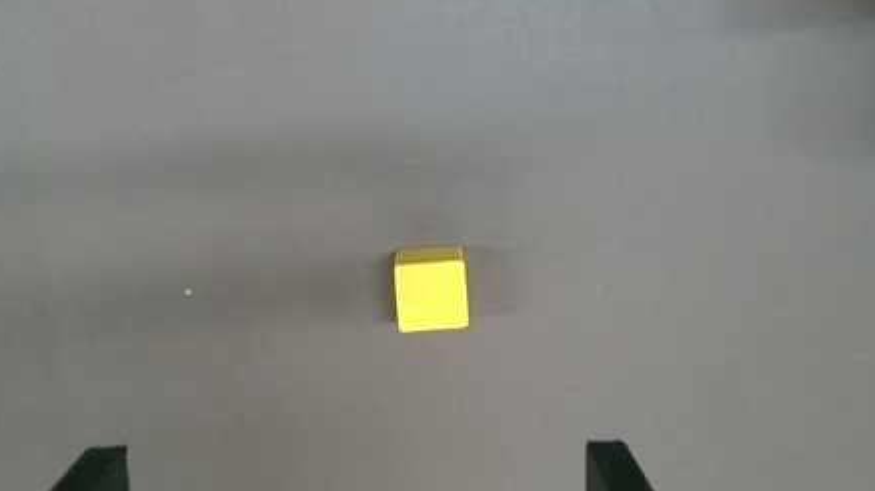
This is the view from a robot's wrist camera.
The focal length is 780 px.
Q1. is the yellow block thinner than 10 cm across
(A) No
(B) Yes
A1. B

